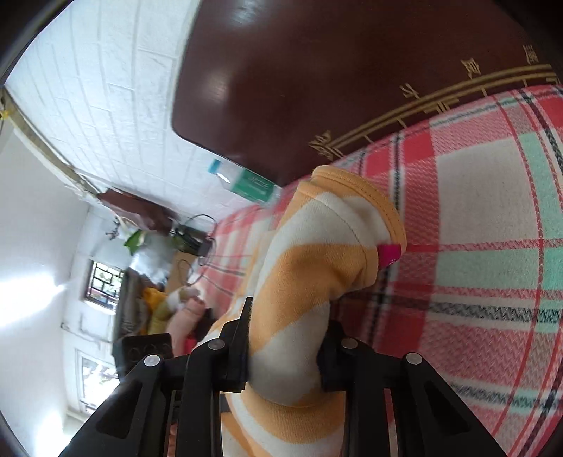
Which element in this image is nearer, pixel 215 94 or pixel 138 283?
pixel 215 94

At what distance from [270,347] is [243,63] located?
0.847 ft

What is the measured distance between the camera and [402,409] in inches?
1.99

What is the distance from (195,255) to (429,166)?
130.9 cm

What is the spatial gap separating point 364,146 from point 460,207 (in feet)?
0.553

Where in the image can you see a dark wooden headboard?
(334, 70)

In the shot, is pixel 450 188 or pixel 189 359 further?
pixel 450 188

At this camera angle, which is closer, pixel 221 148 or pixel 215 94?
pixel 215 94

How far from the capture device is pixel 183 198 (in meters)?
0.753

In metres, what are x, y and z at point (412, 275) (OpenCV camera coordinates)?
(0.094, 0.021, 0.136)

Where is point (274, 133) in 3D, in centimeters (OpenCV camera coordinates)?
(-1.3, -16.4, 28.4)

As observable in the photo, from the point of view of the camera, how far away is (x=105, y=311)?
176.6cm

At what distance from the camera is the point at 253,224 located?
0.499 meters

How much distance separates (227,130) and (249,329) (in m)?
0.314

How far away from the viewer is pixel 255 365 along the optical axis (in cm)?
7.5

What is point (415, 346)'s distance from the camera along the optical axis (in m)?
0.113

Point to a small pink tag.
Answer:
[388, 254]

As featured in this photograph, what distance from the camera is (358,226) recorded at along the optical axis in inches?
3.57

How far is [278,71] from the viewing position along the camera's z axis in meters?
0.174

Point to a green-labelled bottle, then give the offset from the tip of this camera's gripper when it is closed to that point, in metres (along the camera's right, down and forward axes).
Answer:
(252, 186), offset (-0.064, -0.160, 0.298)
